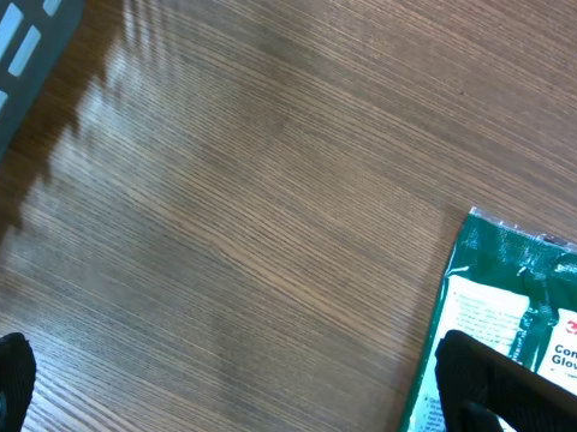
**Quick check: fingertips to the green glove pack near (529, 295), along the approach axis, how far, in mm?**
132 mm or so.

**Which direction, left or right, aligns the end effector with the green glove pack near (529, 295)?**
Right for the green glove pack near (529, 295).

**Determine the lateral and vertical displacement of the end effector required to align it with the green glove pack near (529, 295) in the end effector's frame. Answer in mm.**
It's 189 mm to the right and 83 mm down.

